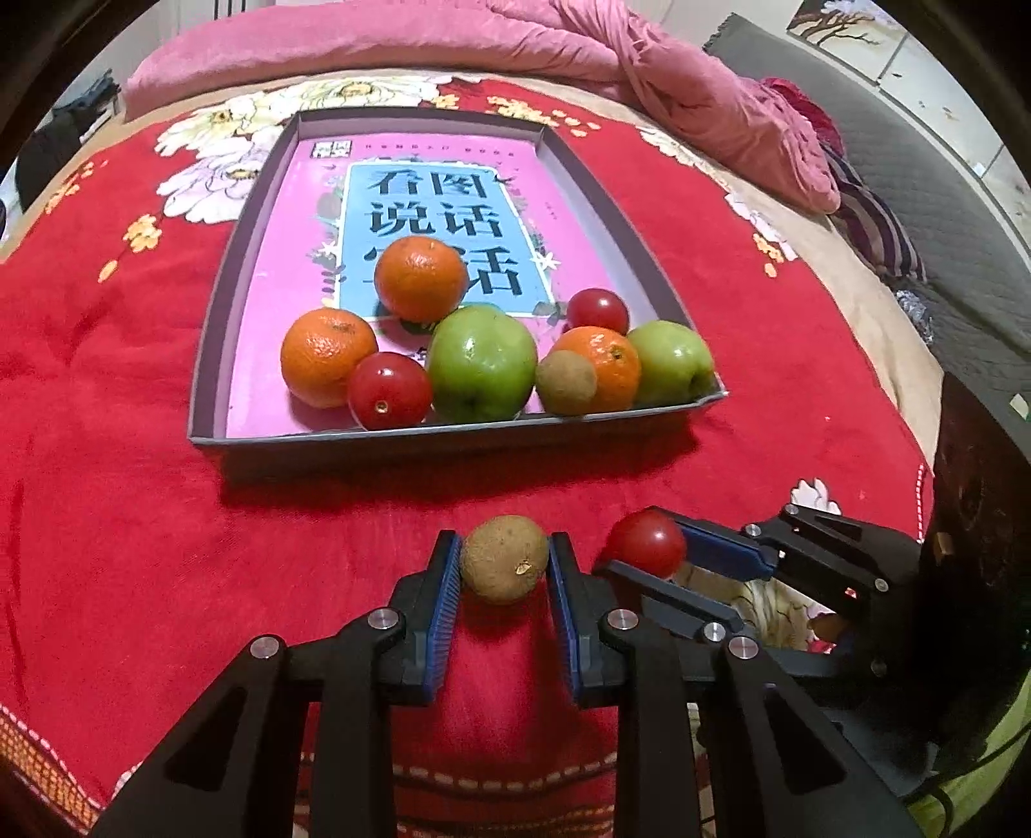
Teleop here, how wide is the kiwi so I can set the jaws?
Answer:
About 0.025 m
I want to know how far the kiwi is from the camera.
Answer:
About 0.106 m
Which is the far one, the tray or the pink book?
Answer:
The pink book
